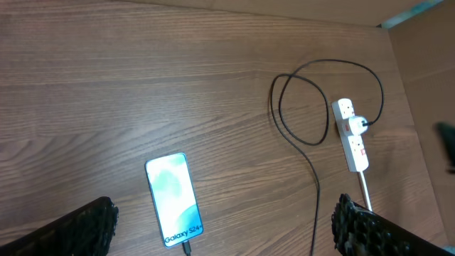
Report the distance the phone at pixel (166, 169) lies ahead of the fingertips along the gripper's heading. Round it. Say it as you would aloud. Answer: Twenty-eight centimetres
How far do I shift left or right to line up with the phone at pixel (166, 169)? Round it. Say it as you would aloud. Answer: Left eleven centimetres
